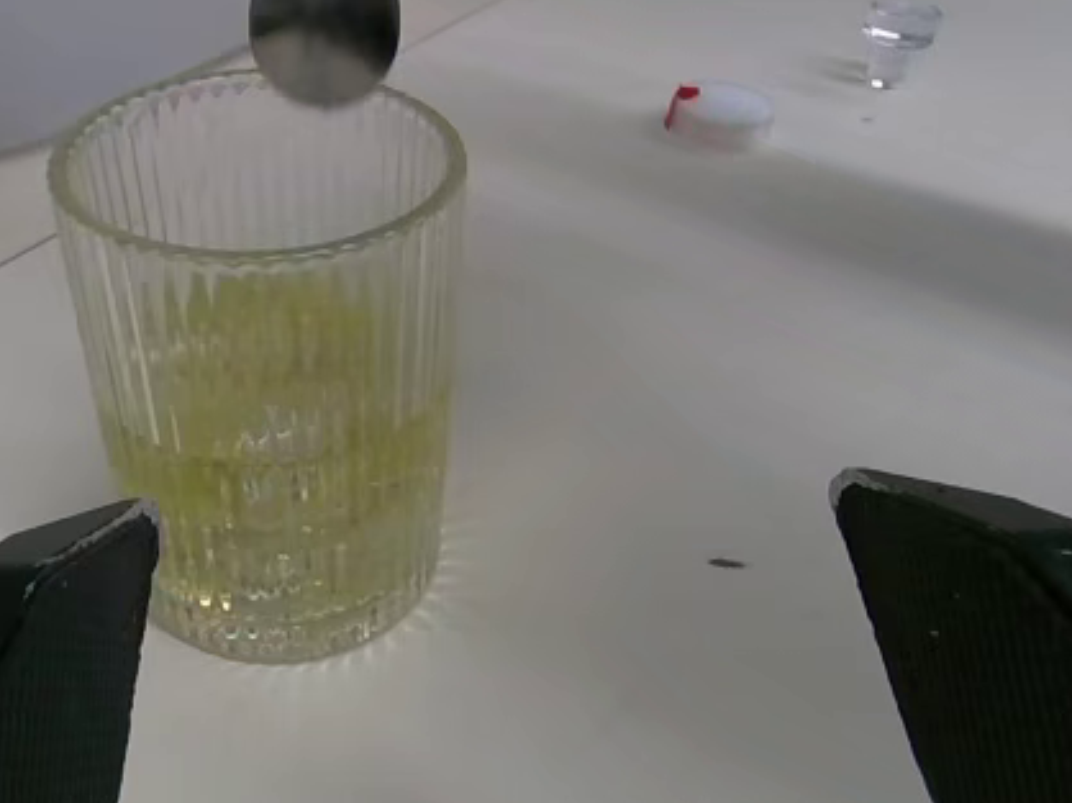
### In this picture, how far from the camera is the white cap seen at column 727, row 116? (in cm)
37.0cm

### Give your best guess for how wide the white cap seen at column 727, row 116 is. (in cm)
3.7cm

